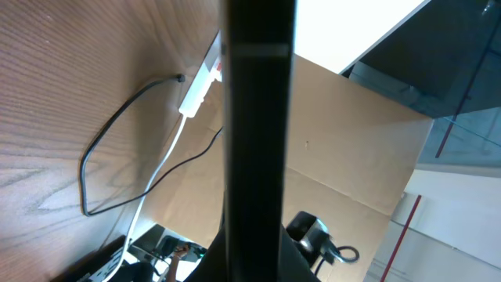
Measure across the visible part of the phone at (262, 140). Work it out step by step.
Real size: about 1.2 cm
Opposite edges: (225, 140), (286, 141)
Size in pixels = sqrt((286 - 225)^2 + (141 - 140)^2) = 61 px
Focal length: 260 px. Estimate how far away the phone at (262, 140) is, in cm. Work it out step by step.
Distance from the camera = focal length * real size / size in pixels = 260 * 1.2 / 61 = 5.1 cm
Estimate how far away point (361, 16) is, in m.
0.638
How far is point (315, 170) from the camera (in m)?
0.954
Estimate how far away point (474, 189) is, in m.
1.896
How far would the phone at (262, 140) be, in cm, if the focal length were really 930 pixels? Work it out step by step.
Distance from the camera = focal length * real size / size in pixels = 930 * 1.2 / 61 = 18.3 cm
